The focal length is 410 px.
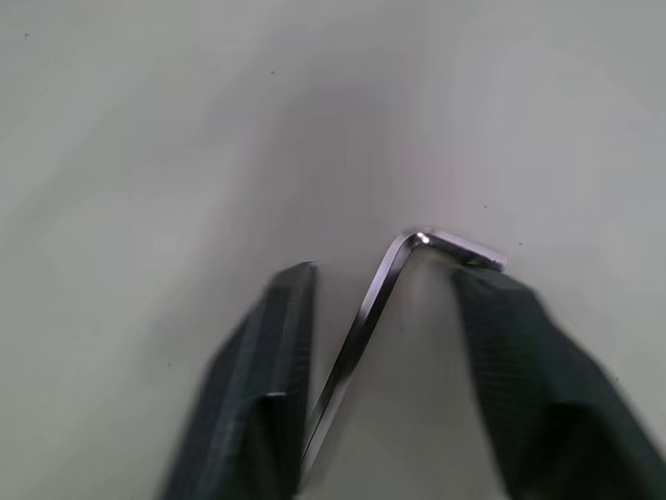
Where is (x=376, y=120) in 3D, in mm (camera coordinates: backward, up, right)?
(-115, 36, 13)

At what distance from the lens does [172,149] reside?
0.117 metres

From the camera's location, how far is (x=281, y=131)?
11.6 centimetres

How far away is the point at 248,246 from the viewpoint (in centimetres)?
10.8

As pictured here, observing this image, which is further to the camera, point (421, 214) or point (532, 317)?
point (421, 214)

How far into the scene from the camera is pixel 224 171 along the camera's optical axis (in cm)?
11.4

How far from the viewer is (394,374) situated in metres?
0.093

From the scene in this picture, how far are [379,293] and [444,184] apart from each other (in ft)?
0.109

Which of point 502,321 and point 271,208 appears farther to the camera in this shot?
point 271,208

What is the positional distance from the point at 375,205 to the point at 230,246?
3.9 cm

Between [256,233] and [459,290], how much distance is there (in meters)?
0.053

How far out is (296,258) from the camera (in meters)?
0.105

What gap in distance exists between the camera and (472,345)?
0.081m

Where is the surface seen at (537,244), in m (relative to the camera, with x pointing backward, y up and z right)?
(-0.100, 0.001, 0.050)

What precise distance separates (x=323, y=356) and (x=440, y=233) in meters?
0.041

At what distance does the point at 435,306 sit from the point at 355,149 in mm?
47

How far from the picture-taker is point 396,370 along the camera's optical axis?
0.093m

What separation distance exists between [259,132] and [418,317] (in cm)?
6.7

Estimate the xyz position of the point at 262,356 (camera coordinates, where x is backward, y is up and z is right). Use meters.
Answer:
(-0.066, -0.017, -0.011)

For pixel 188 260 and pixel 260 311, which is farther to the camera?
pixel 188 260

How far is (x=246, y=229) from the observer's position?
4.30 inches
